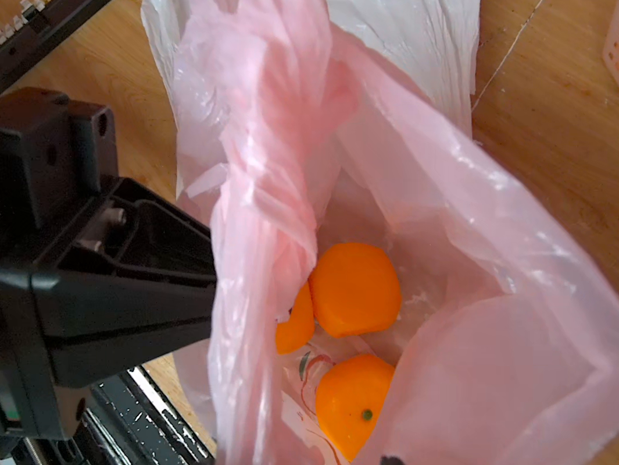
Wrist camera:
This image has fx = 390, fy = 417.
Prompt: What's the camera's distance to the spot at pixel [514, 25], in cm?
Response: Close to 38.7 cm.

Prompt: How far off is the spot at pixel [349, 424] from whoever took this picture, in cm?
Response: Close to 28.2 cm.

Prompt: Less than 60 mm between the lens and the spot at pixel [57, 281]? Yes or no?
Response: No

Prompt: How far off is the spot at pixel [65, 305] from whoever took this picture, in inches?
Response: Somewhere near 4.5 in.

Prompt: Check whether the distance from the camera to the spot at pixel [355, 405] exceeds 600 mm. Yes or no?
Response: No

